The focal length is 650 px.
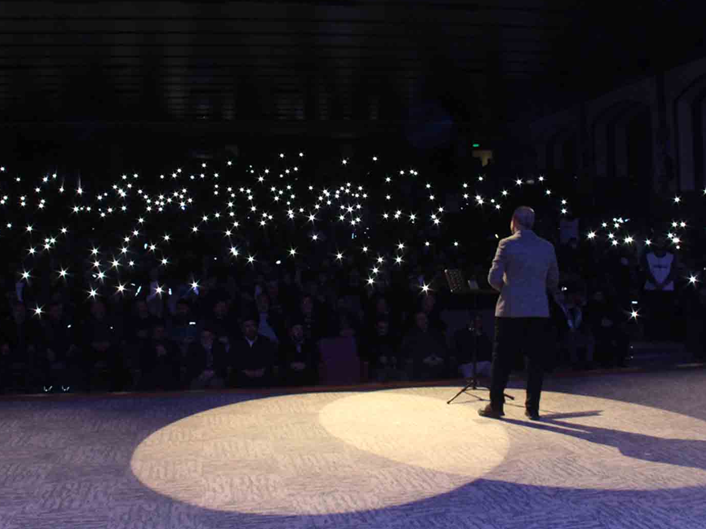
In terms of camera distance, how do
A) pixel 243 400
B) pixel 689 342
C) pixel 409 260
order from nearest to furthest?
pixel 243 400 → pixel 689 342 → pixel 409 260

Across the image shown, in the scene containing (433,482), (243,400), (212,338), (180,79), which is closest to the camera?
(433,482)

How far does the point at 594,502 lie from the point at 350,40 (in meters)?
8.71

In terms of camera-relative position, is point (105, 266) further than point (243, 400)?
Yes

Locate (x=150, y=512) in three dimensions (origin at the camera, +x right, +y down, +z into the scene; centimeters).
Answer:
(-82, 101, 257)

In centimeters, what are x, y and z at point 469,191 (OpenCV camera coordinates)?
(211, -133, 1186)

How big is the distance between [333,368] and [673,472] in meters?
3.85

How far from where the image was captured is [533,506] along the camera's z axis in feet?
8.70

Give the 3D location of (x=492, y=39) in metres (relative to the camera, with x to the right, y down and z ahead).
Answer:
(2.14, -3.48, 10.11)

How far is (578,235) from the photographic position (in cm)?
1105

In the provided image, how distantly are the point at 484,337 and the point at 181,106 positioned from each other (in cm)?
996

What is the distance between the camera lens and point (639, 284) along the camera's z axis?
28.8ft

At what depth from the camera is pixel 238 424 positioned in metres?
4.10

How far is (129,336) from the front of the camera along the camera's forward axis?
6815 millimetres

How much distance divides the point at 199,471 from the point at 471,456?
1.39 metres

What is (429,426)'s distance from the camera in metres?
4.05

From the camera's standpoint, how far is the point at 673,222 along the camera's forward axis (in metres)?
10.6

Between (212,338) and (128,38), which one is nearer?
(212,338)

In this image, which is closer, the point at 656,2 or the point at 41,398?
the point at 41,398

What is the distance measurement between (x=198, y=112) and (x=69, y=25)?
19.0ft

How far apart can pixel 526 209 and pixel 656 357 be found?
4623 mm

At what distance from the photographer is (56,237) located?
988cm

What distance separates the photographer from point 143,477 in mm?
3027
